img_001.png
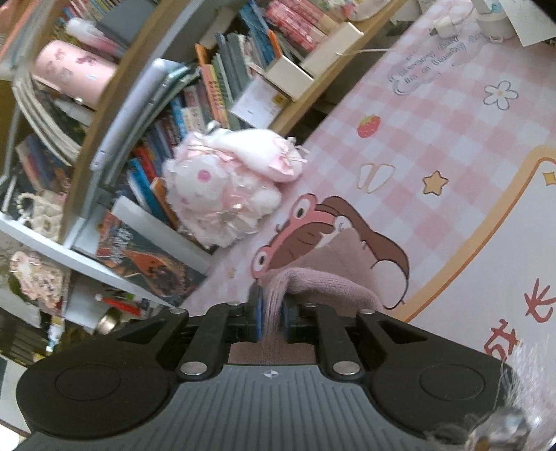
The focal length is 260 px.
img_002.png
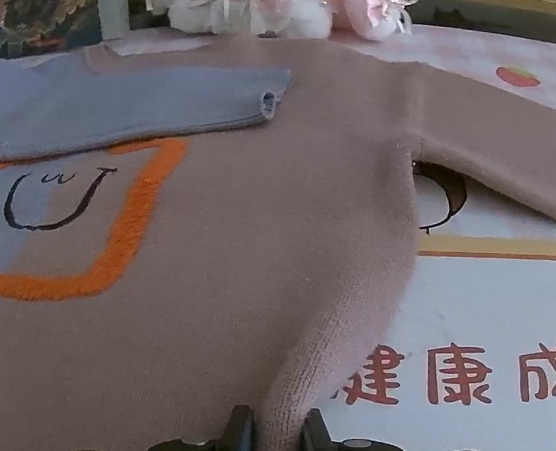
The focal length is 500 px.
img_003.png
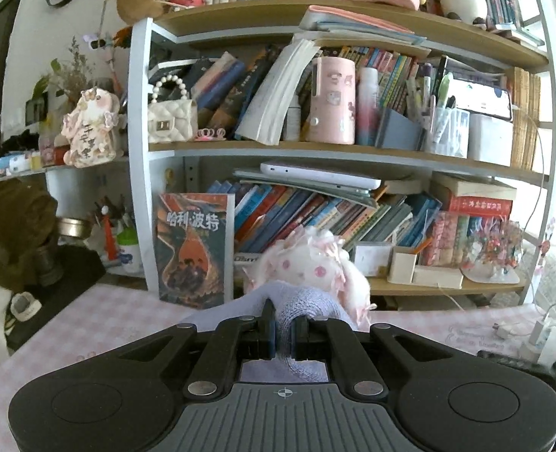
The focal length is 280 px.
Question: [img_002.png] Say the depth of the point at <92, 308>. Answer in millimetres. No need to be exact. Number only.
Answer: 199

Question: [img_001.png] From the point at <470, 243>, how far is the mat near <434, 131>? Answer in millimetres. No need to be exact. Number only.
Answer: 124

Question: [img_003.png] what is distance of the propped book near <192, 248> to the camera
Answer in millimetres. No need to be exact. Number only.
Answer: 533

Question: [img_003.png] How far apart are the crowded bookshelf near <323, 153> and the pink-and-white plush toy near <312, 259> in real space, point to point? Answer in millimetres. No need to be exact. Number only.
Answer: 192

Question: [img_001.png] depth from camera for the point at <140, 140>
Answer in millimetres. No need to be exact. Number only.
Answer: 441

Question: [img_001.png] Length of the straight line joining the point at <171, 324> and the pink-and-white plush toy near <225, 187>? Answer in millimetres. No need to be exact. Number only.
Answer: 296

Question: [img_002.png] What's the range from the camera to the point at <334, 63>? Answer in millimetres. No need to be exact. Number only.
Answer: 352

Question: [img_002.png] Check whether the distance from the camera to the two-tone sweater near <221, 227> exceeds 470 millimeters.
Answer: Nope

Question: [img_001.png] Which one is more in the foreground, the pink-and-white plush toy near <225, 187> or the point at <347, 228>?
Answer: point at <347, 228>

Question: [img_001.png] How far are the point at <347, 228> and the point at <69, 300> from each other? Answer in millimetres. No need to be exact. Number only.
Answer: 977

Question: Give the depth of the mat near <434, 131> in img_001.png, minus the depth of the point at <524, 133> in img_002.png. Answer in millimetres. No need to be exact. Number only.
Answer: -78

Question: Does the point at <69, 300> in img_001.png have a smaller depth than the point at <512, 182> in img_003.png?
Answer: Nope

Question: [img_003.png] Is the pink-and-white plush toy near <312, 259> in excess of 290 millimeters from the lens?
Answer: Yep

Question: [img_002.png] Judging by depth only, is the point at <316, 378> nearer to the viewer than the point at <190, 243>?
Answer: Yep

